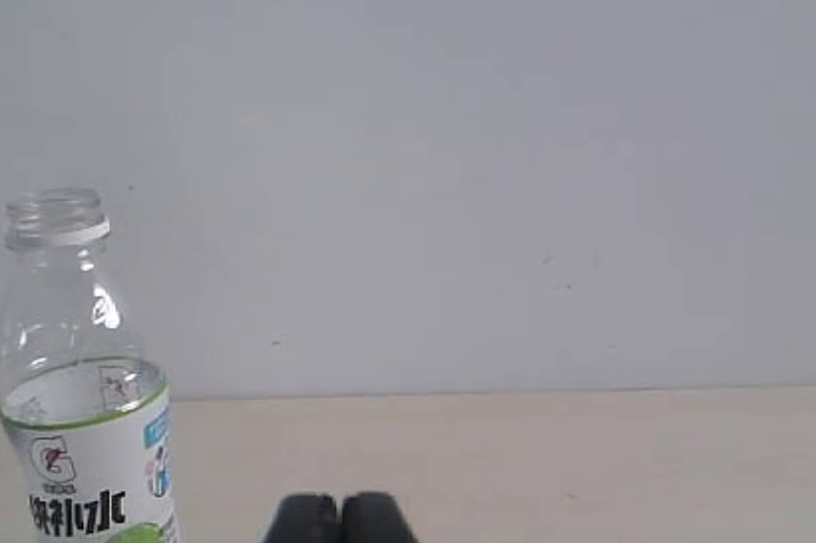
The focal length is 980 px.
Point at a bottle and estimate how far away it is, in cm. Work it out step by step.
Location: (82, 396)
Endpoints: (21, 461), (167, 433)
Span in pixels = √((167 − 21)² + (461 − 433)²) = 149 px
Physical span ≈ 6.1 cm
Distance = focal length × physical span ÷ span in pixels = 980 × 6.1 ÷ 149 = 40.1 cm
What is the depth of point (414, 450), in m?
0.643
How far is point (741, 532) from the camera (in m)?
0.537
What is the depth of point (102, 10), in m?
0.647
